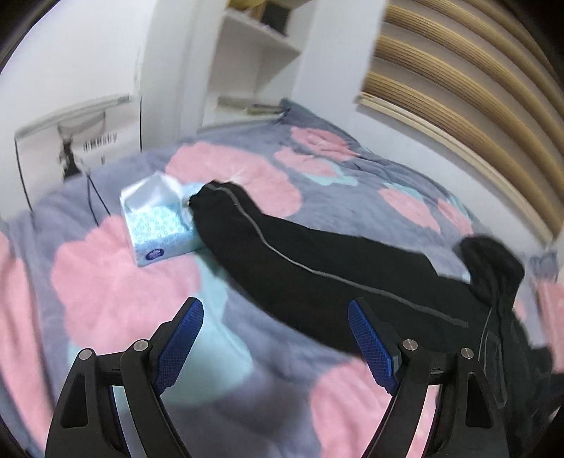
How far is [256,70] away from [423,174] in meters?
0.95

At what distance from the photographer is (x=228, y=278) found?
25.7 centimetres

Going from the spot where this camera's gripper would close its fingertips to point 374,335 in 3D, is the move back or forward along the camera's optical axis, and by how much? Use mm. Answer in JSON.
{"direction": "back", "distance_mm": 53}

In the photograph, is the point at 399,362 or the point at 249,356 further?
the point at 249,356

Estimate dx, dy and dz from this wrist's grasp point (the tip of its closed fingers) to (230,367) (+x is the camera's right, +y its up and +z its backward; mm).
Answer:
(-45, -84, -45)

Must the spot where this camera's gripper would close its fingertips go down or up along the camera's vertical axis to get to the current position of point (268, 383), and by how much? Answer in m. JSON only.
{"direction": "down", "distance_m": 0.099}

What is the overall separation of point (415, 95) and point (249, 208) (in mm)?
877

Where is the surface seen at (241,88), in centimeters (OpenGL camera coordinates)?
(-17.7, 73.2, -85.6)

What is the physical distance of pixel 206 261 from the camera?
0.26 meters

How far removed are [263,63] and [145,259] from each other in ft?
3.61

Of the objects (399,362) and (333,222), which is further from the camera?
(333,222)

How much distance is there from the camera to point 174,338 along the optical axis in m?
0.07

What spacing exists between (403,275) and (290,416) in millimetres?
258

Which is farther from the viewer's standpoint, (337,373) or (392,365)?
(337,373)

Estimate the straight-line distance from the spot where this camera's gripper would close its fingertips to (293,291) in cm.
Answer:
11.7

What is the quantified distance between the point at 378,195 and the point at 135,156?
61.1 cm

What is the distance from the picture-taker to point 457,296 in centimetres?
31.1

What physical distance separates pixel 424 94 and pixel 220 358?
1052 millimetres

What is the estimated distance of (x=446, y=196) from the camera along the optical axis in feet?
2.43

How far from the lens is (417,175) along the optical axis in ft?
2.56

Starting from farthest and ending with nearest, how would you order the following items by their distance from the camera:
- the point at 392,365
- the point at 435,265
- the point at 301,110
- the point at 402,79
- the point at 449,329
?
the point at 301,110, the point at 402,79, the point at 435,265, the point at 449,329, the point at 392,365

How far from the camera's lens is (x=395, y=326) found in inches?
8.93

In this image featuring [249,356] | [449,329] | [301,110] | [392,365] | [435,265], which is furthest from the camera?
[301,110]

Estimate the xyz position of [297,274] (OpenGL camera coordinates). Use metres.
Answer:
(0.023, -0.042, -0.263)

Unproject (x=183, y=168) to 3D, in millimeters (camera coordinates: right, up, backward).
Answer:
(-176, 132, -360)

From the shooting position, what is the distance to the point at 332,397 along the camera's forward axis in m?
0.17

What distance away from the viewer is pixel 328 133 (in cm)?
86.9
